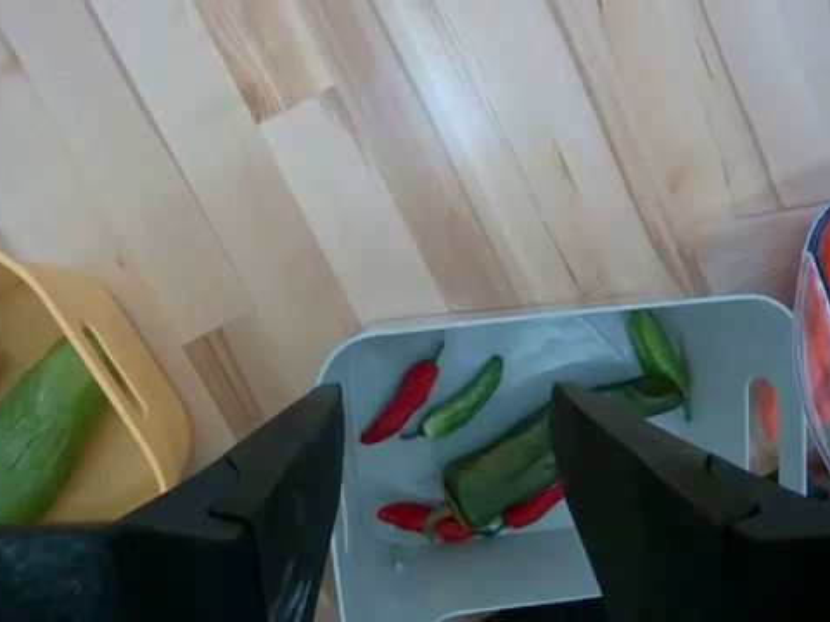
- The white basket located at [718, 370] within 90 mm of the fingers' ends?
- No
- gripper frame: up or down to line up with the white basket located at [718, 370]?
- Down
